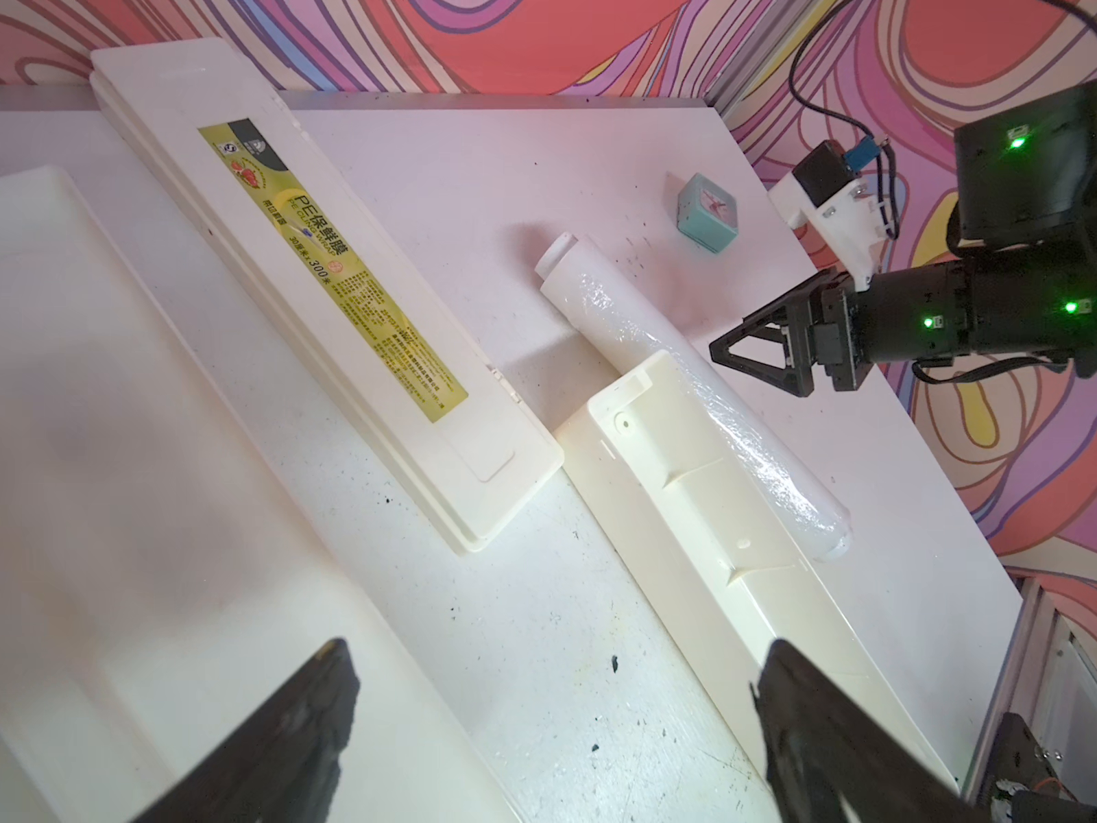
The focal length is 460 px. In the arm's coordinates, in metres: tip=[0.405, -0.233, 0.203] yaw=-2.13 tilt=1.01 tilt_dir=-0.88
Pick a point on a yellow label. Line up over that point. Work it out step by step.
Yellow label: pixel (345, 300)
Going straight down, the gripper lands at: (426, 658)
Gap right in the image ≈ -0.059 m
Gap up in the image ≈ 0.183 m
Image right, in the arm's axes = (cos(yaw), sin(yaw)) = (cos(-2.13), sin(-2.13)) = (-0.531, -0.848)
Image up, in the arm's axes = (-sin(yaw), cos(yaw)) = (0.848, -0.531)
Move = gap right · image right + gap up · image up = -0.059 · (-0.531, -0.848) + 0.183 · (0.848, -0.531) = (0.187, -0.047) m
New position = tip + move = (0.405, -0.233) + (0.187, -0.047) = (0.592, -0.280) m
Distance to move = √(0.187² + (-0.047)²) = 0.193 m
Lined up already (within 0.02 m)? 0.193 ≥ 0.02, so no
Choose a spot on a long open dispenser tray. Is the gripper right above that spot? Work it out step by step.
Long open dispenser tray: pixel (708, 511)
Going straight down, the gripper lands at: (426, 658)
Gap right in the image ≈ 0.219 m
Gap up in the image ≈ 0.092 m
Image right, in the arm's axes = (cos(yaw), sin(yaw)) = (cos(-2.13), sin(-2.13)) = (-0.531, -0.848)
Image up, in the arm's axes = (-sin(yaw), cos(yaw)) = (0.848, -0.531)
Move = gap right · image right + gap up · image up = 0.219 · (-0.531, -0.848) + 0.092 · (0.848, -0.531) = (-0.038, -0.235) m
New position = tip + move = (0.405, -0.233) + (-0.038, -0.235) = (0.367, -0.468) m
Distance to move = √((-0.038)² + (-0.235)²) = 0.238 m
Lined up (within 0.02 m)? 0.238 ≥ 0.02, so no
